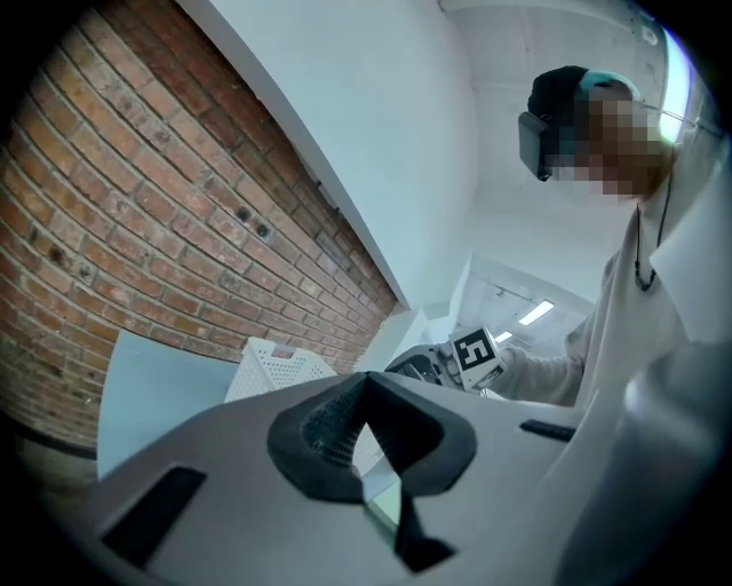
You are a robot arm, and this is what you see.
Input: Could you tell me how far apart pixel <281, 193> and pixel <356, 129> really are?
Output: 29.0 cm
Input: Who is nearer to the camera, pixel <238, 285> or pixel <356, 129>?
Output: Pixel <356, 129>
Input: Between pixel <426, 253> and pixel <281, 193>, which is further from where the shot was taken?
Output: Pixel <426, 253>
